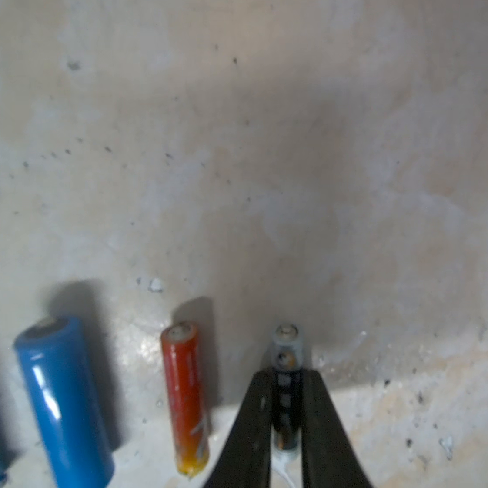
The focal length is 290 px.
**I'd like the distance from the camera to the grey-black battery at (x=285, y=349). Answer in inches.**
about 3.4 inches

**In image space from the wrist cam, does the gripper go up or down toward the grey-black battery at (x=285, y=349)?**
up

